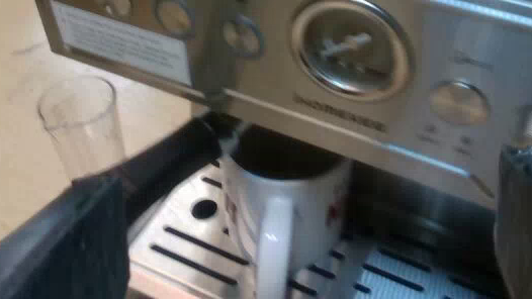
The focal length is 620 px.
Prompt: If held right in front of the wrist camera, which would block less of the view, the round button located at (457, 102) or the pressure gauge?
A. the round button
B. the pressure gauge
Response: A. the round button

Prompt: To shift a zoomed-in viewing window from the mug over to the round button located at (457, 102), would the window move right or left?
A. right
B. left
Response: A. right

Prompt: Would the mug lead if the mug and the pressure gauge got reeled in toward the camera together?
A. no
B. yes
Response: A. no

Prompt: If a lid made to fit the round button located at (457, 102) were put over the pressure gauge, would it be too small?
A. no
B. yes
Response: B. yes

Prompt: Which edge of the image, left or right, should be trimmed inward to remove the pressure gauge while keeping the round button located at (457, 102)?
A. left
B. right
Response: A. left

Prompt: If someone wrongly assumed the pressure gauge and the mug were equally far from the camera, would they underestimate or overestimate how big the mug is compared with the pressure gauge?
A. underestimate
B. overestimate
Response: A. underestimate

